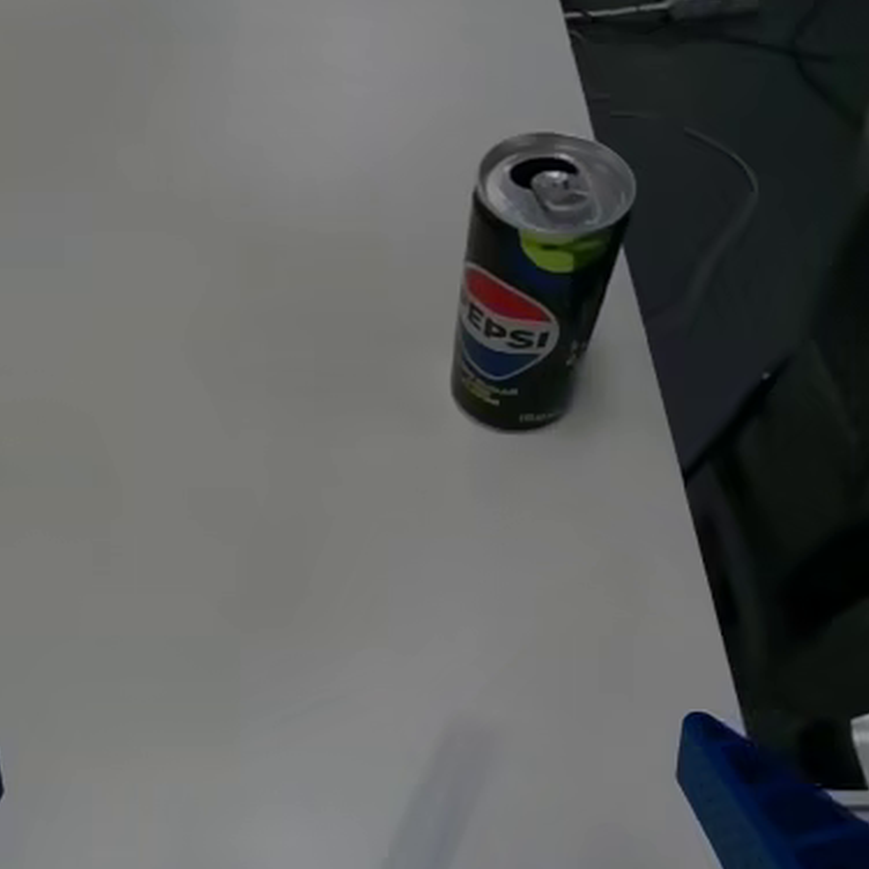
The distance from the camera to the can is 12 inches.
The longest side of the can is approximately 4 inches.
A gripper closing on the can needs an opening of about 2 inches.
